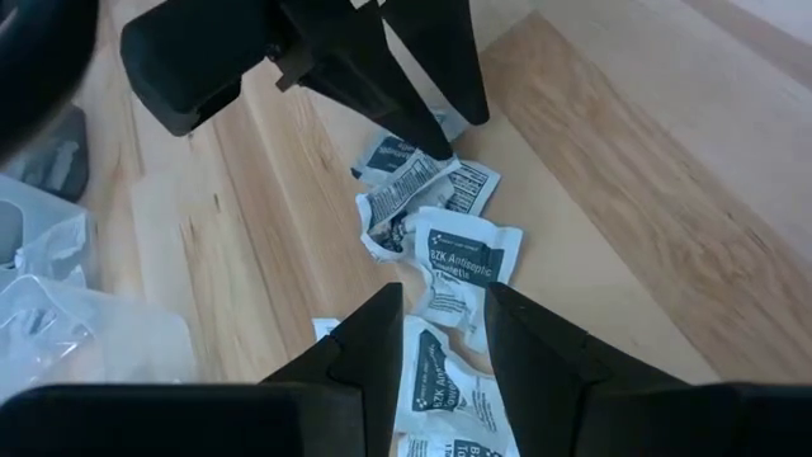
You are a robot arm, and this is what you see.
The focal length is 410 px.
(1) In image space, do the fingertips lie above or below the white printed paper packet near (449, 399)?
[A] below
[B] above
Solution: [B] above
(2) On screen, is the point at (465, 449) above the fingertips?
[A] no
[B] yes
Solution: [A] no
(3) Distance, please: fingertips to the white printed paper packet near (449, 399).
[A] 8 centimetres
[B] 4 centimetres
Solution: [A] 8 centimetres
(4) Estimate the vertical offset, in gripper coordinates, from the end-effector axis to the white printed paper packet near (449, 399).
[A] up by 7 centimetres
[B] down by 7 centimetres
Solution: [B] down by 7 centimetres
